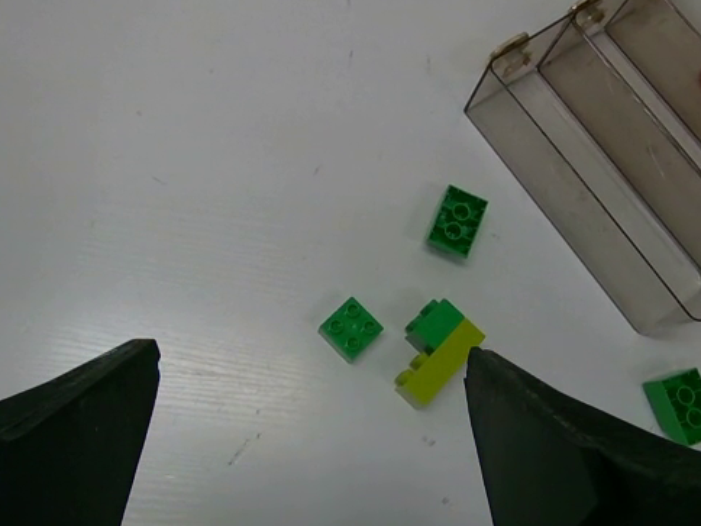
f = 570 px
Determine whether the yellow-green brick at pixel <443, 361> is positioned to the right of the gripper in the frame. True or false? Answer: True
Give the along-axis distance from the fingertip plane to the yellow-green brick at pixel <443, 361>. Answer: Around 12.0 cm
